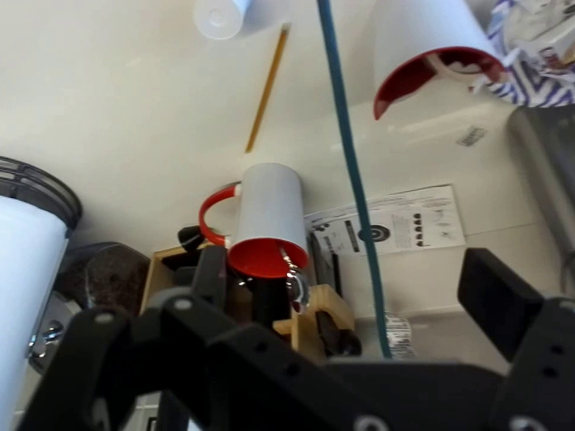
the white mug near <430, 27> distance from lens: 31.8 cm
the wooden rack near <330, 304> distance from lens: 54.7 cm
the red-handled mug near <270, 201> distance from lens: 49.1 cm
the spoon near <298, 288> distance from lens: 48.8 cm
